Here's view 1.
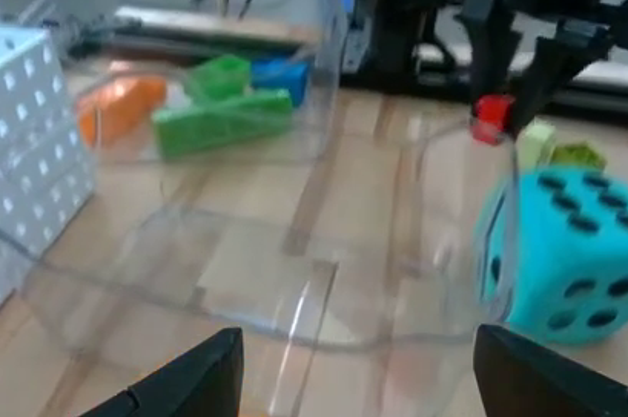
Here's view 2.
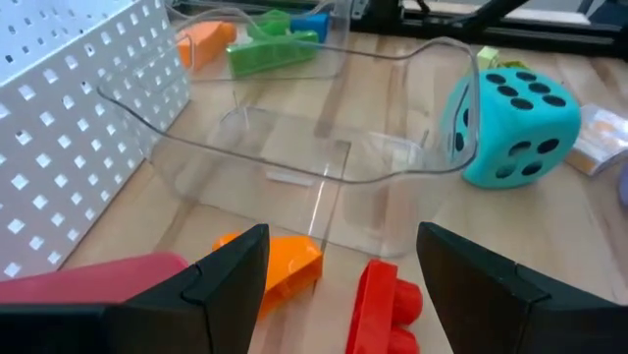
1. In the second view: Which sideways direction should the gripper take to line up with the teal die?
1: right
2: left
1
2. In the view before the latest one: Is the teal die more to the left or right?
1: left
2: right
2
